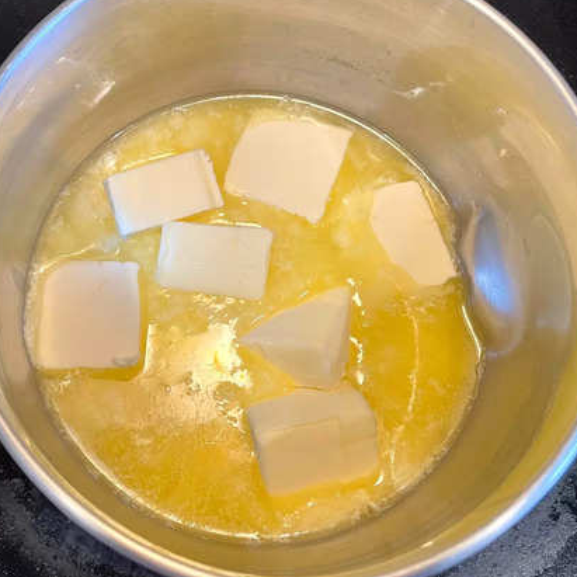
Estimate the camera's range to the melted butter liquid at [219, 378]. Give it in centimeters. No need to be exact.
36 cm
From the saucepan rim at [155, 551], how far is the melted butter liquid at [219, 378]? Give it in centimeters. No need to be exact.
8 cm
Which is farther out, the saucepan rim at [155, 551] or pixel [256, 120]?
pixel [256, 120]
